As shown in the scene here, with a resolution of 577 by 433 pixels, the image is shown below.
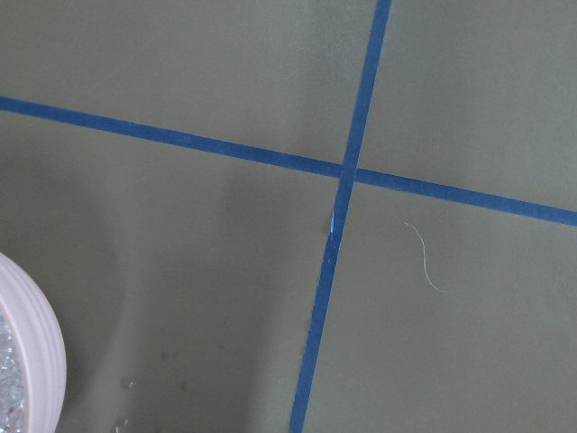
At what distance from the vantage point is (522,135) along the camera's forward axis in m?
0.296

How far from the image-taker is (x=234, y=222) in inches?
11.71

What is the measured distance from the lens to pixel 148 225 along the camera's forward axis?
0.979 ft

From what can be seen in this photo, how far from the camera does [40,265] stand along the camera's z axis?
298 mm

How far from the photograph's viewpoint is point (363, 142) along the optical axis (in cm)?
29.8

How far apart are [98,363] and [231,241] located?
0.127 metres

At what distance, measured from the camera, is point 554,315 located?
0.291 meters

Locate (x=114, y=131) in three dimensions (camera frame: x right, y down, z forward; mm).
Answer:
(-127, -61, 302)

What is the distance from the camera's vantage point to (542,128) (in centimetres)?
29.6

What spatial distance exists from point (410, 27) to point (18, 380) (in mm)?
347

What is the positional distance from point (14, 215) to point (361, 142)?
0.255 metres

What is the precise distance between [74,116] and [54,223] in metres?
0.079

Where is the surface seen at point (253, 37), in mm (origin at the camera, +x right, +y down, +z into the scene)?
(-26, -130, 304)

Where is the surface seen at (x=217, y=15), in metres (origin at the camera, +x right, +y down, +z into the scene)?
(-0.053, -0.146, 0.306)

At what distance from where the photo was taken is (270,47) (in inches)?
11.95

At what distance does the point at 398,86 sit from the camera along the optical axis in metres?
0.300

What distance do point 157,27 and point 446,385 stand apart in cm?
32.9

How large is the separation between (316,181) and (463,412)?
0.624 feet
